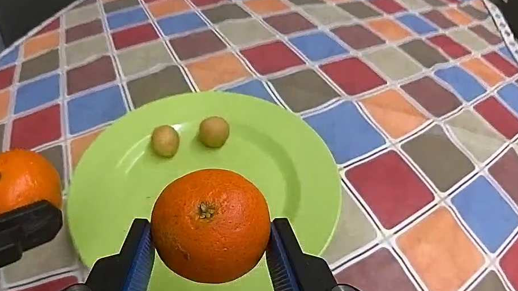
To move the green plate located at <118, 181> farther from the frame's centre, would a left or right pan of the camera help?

Right.

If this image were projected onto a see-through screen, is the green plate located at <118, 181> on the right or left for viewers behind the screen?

Right.

